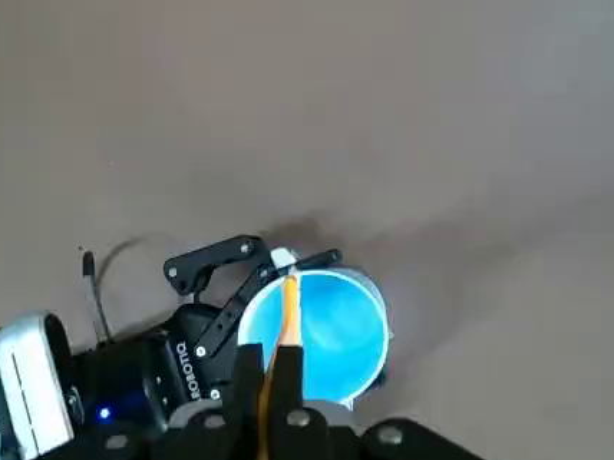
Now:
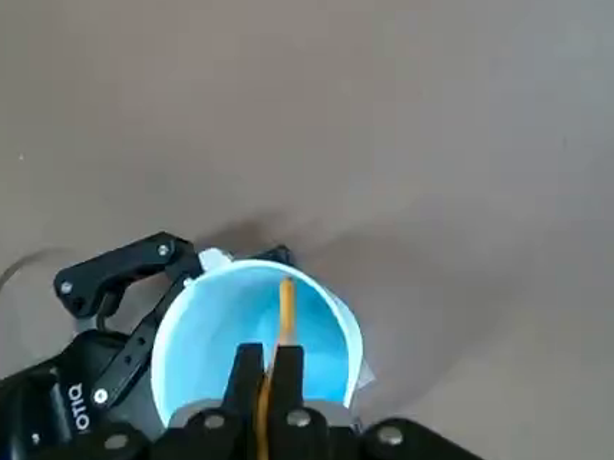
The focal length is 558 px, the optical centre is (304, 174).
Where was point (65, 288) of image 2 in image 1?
[171, 273]
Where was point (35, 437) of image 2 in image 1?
[158, 379]
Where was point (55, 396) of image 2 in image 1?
[167, 350]
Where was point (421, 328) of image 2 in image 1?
[442, 307]
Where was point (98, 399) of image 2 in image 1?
[199, 353]
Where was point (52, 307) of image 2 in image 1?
[156, 281]
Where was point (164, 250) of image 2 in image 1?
[245, 248]
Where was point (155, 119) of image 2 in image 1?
[230, 131]
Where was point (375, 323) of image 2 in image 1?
[406, 301]
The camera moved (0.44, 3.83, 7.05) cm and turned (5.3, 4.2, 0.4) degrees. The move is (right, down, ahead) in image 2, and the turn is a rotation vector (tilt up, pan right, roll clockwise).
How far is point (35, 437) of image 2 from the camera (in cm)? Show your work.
Match in image 1: (158, 379)
Lens distortion: small
Corrected for the turn = (158, 379) rotated by (-5.3, -4.2, -0.4) degrees = (108, 447)
Parallax in x = 108 - 35 = 73 px
Pixels from centre = 108 - 304 = -196 px
Depth = (focal length × move right - pixels from centre × move ahead) / parallax = (558 × 0.44 - (-196) × 7.05) / 73 = (245.52 - (-1381.8)) / 73 = 1627.32 / 73 = 22.3 cm
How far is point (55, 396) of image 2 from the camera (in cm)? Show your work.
Match in image 1: (167, 350)
Lens distortion: small
Corrected for the turn = (167, 350) rotated by (-5.3, -4.2, -0.4) degrees = (119, 414)
Parallax in x = 119 - 55 = 64 px
Pixels from centre = 119 - 304 = -185 px
Depth = (focal length × move right - pixels from centre × move ahead) / parallax = (558 × 0.44 - (-185) × 7.05) / 64 = (245.52 - (-1304.25)) / 64 = 1549.77 / 64 = 24.2 cm
